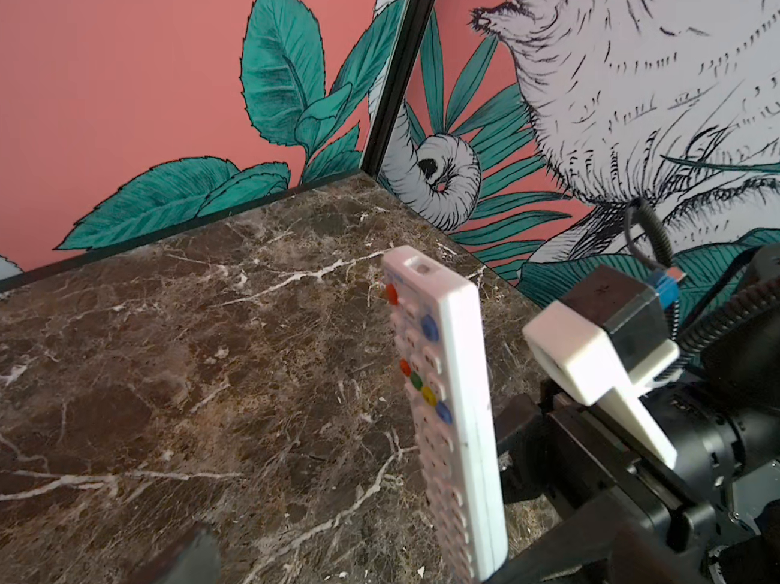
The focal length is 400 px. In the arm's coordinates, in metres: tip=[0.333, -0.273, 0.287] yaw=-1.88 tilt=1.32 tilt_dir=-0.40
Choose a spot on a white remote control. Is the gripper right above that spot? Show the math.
White remote control: pixel (436, 320)
Where the gripper would land: below the image
Error right in the image ≈ 0.004 m
Error up in the image ≈ 0.056 m
Image right, in the arm's axes = (cos(yaw), sin(yaw)) = (cos(-1.88), sin(-1.88)) = (-0.304, -0.953)
Image up, in the arm's axes = (-sin(yaw), cos(yaw)) = (0.953, -0.304)
Move = error right * image right + error up * image up = 0.004 * (-0.304, -0.953) + 0.056 * (0.953, -0.304) = (0.052, -0.021) m
Target = tip + move = (0.333, -0.273) + (0.052, -0.021) = (0.385, -0.294) m
Length of the move = sqrt(0.052^2 + (-0.021)^2) = 0.056 m
Lined up (within 0.02 m)? 0.056 >= 0.02, so no
